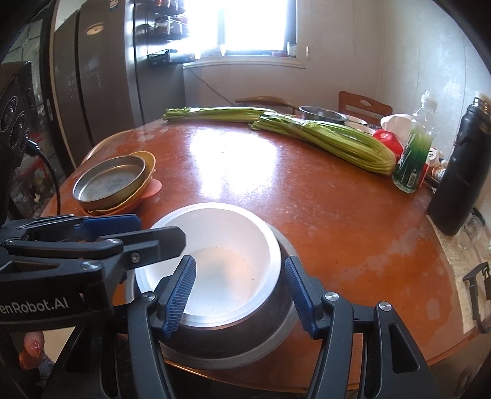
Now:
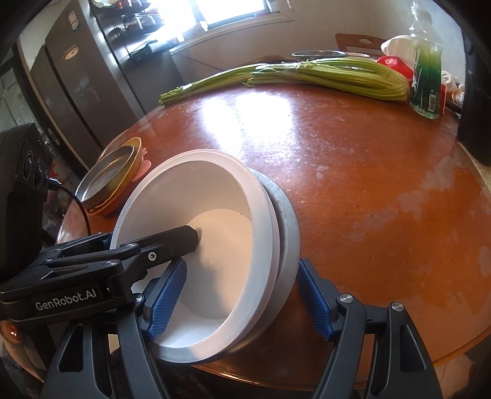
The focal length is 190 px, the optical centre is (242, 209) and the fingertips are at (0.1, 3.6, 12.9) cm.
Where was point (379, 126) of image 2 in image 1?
[362, 196]
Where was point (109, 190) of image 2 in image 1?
[115, 199]
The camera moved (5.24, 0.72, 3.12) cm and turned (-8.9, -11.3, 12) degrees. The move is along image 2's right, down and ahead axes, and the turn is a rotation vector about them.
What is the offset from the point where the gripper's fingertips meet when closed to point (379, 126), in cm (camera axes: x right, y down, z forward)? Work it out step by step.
Same point in image 1: (362, 196)
Lens distortion: too large to triangulate
Depth by eye ≈ 19.6 cm
Right of the camera ≈ 19.4 cm
Down from the camera ≈ -11.8 cm
Offset = (right, down, depth) − fingertips = (19.4, -11.8, 19.6) − (0.1, 3.6, 12.9) = (19.3, -15.4, 6.7) cm
Would the fingertips close on that exact spot? no
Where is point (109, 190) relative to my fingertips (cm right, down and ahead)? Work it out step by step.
Same point in image 1: (115, 199)
Lens distortion: too large to triangulate
Depth by eye ≈ 21.1 cm
Right of the camera ≈ -18.0 cm
Down from the camera ≈ -2.6 cm
Offset = (right, down, depth) − fingertips = (-18.0, -2.6, 21.1) − (0.1, 3.6, 12.9) = (-18.1, -6.2, 8.2) cm
Would the fingertips close on that exact spot? no
